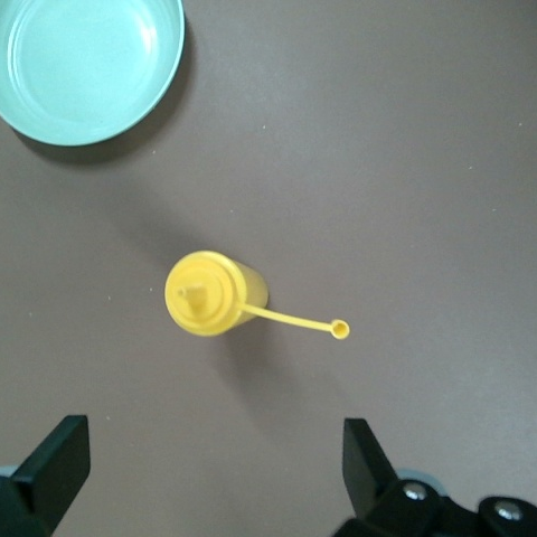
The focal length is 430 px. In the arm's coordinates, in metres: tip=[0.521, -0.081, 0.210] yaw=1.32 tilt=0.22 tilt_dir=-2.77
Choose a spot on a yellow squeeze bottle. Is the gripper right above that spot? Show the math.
Yellow squeeze bottle: at (215, 293)
Spot straight below the gripper: (265, 353)
Error right in the picture ≈ -0.014 m
Error up in the picture ≈ 0.051 m
Picture right, in the arm's axes = (cos(yaw), sin(yaw)) = (cos(1.32), sin(1.32)) = (0.248, 0.969)
Picture up, in the arm's axes = (-sin(yaw), cos(yaw)) = (-0.969, 0.248)
Move = error right * picture right + error up * picture up = -0.014 * (0.248, 0.969) + 0.051 * (-0.969, 0.248) = (-0.053, -0.001) m
Target = tip + move = (0.521, -0.081) + (-0.053, -0.001) = (0.468, -0.082) m
Length of the move = sqrt((-0.053)^2 + (-0.001)^2) = 0.053 m
Lined up (within 0.02 m)? 0.053 >= 0.02, so no
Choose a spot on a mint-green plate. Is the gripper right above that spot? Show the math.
Mint-green plate: at (73, 72)
Spot straight below the gripper: (265, 353)
Error right in the picture ≈ -0.176 m
Error up in the picture ≈ 0.263 m
Picture right, in the arm's axes = (cos(yaw), sin(yaw)) = (cos(1.32), sin(1.32)) = (0.248, 0.969)
Picture up, in the arm's axes = (-sin(yaw), cos(yaw)) = (-0.969, 0.248)
Move = error right * picture right + error up * picture up = -0.176 * (0.248, 0.969) + 0.263 * (-0.969, 0.248) = (-0.298, -0.105) m
Target = tip + move = (0.521, -0.081) + (-0.298, -0.105) = (0.223, -0.186) m
Length of the move = sqrt((-0.298)^2 + (-0.105)^2) = 0.316 m
Lined up (within 0.02 m)? 0.316 >= 0.02, so no
